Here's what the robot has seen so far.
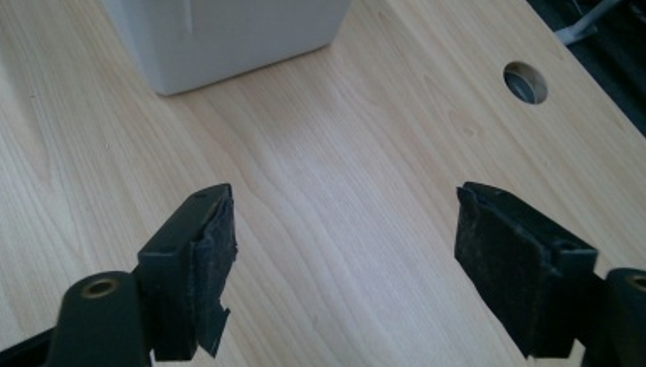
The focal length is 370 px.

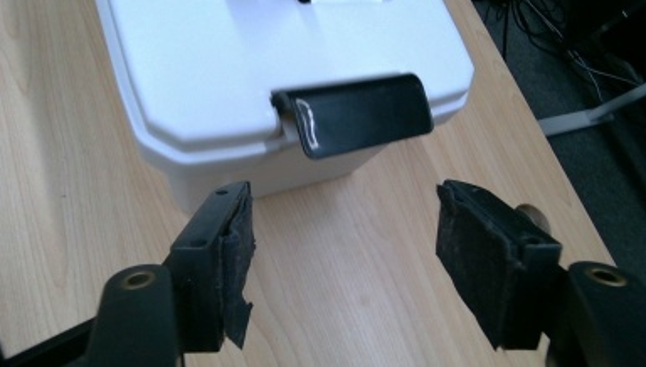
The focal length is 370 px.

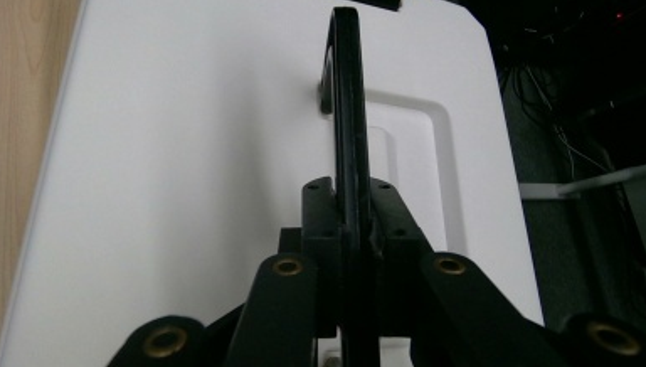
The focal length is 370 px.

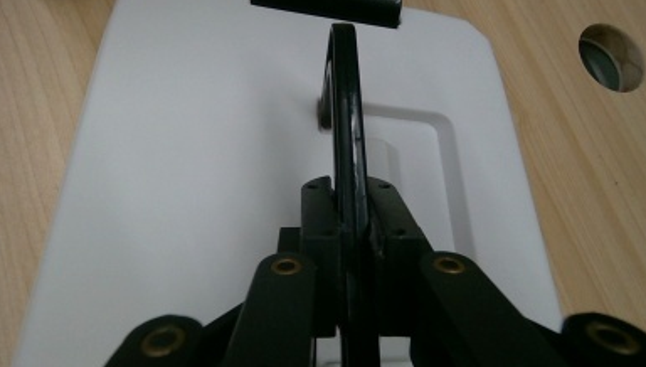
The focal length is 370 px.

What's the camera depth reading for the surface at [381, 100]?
7.7 inches
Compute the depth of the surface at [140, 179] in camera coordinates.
6.3 inches
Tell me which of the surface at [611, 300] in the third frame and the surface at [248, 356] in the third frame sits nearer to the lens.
The surface at [248, 356] in the third frame
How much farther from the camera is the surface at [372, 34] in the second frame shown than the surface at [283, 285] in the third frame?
4.8 inches
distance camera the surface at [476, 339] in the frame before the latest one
2.2 inches
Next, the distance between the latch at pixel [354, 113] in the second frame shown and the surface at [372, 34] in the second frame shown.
2.3 inches
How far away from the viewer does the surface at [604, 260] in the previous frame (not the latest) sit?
61.9 inches
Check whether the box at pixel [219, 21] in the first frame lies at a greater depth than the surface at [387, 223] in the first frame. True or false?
False
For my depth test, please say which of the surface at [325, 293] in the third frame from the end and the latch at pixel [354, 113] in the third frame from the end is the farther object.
The surface at [325, 293] in the third frame from the end
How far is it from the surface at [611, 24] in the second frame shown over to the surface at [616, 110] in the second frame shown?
19.8 inches
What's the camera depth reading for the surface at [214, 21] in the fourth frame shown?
7.3 inches
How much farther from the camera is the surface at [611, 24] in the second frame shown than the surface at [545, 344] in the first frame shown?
59.9 inches
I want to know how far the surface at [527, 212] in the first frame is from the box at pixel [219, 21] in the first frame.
7.8 inches
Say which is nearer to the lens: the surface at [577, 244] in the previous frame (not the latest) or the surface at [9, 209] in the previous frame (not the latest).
The surface at [9, 209] in the previous frame (not the latest)
